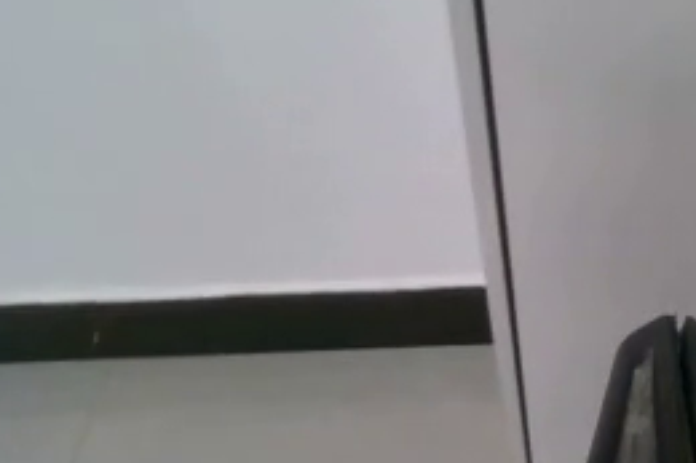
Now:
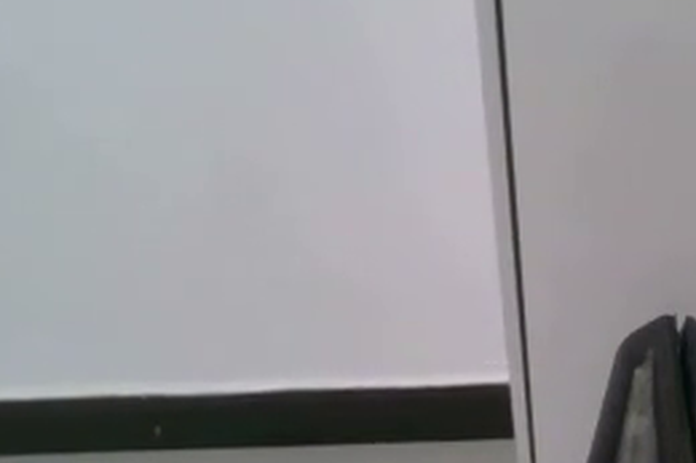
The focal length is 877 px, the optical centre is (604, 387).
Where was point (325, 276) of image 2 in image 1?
[271, 168]
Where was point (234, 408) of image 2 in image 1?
[180, 315]
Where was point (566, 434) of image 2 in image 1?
[562, 400]
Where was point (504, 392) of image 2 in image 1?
[490, 296]
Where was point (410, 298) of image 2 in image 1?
[376, 192]
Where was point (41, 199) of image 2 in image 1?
out of view
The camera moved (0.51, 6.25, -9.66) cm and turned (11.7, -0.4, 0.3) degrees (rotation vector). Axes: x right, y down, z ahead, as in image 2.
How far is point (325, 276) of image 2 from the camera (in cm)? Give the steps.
Same point in image 1: (271, 168)
Lens distortion: small
Without the rotation = (271, 168) rotated by (-11.7, 0.4, -0.3) degrees = (287, 353)
Parallax in y = 353 - 276 = 77 px
Pixels from centre = 353 - 387 = -34 px
Depth = (focal length × move down - pixels from centre × move ahead) / parallax = (877 × 6.25 - (-34) × (-9.66)) / 77 = (5481.25 - 328.44) / 77 = 5152.81 / 77 = 66.9 cm
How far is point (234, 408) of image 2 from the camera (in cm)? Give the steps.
Same point in image 1: (180, 315)
Lens distortion: small
Without the rotation = (180, 315) rotated by (-11.7, 0.4, -0.3) degrees = (186, 497)
Parallax in y = 497 - 408 = 89 px
Pixels from centre = 497 - 387 = 110 px
Depth = (focal length × move down - pixels from centre × move ahead) / parallax = (877 × 6.25 - 110 × (-9.66)) / 89 = (5481.25 - (-1062.6)) / 89 = 6543.85 / 89 = 73.5 cm
